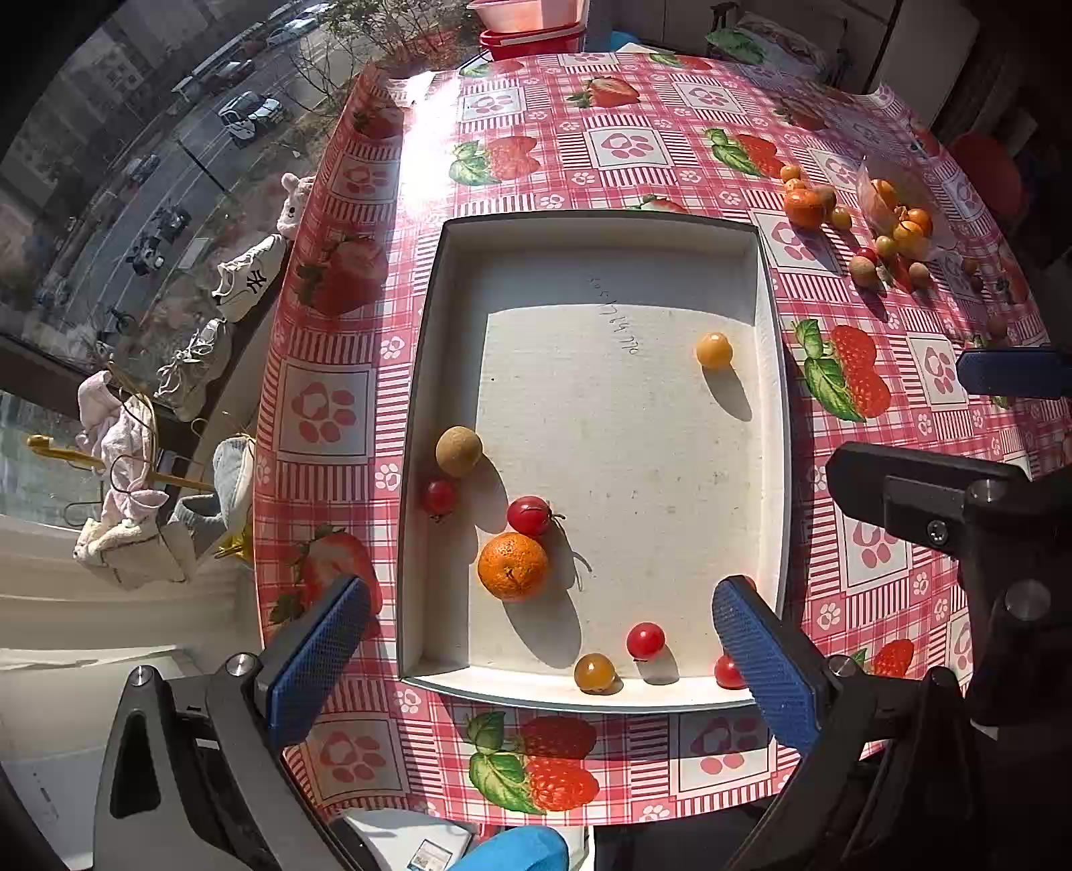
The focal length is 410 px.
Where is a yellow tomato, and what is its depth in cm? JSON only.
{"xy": [593, 672], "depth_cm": 20.6}
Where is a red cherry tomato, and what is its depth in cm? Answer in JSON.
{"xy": [528, 514], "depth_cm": 22.1}
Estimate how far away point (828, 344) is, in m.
0.246
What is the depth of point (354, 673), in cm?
22.8
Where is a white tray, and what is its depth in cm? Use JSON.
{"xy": [770, 282], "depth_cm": 20.7}
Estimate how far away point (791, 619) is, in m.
0.215
